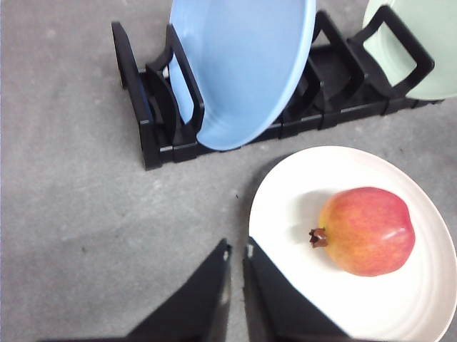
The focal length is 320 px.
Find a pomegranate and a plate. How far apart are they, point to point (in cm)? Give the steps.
Pomegranate: at (368, 230), depth ~ 26.2 cm
Plate: at (300, 192), depth ~ 34.2 cm
Difference across the image ~ 4.6 cm
Depth difference = 34.2 - 26.2 = 8.0 cm
Straight-line distance = sqrt(difference across the image**2 + depth difference**2) = sqrt(4.6**2 + 8.0**2) = 9.2 cm
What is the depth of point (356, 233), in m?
0.264
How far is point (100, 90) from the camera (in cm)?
36.1
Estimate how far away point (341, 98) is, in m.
0.372
